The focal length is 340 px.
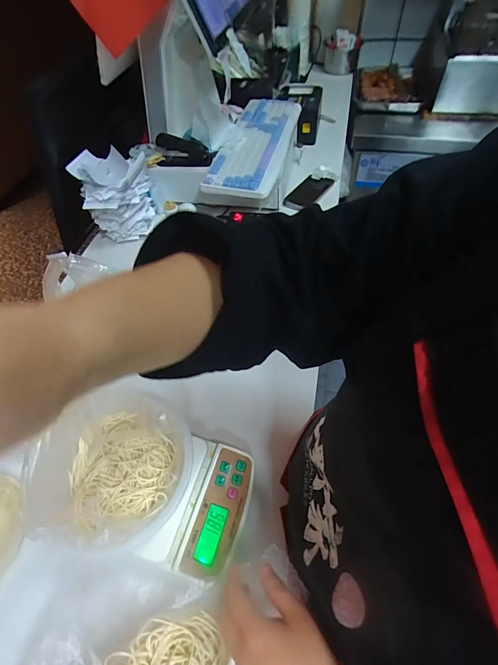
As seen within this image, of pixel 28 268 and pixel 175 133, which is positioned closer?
pixel 175 133

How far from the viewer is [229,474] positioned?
0.459 m

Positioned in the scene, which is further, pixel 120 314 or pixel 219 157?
pixel 219 157

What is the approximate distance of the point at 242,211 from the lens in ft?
2.724

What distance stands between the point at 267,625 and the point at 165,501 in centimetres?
16.3

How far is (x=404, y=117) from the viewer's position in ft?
3.867

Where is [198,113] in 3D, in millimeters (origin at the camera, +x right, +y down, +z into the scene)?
(-110, -474, 740)

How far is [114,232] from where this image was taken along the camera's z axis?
0.768m

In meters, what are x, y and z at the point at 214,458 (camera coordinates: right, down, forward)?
(-0.048, 0.172, 0.468)

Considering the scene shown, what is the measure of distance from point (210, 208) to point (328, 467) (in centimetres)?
72.1

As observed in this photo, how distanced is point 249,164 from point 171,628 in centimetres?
78.1

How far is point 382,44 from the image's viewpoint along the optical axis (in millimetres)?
1287

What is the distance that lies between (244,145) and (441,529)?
32.06 inches

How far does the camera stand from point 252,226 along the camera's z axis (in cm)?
25.3

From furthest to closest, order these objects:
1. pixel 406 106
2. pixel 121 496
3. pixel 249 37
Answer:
pixel 406 106
pixel 249 37
pixel 121 496

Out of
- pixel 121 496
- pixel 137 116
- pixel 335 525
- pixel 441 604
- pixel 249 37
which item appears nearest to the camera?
pixel 441 604

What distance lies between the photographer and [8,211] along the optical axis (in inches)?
88.95

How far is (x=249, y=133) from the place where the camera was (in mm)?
814

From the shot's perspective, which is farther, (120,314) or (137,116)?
(137,116)

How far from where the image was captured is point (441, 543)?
185 millimetres

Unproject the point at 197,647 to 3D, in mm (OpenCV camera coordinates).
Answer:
(-55, 336, 364)

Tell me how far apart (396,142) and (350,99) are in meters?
0.249

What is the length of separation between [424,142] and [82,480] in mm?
1317
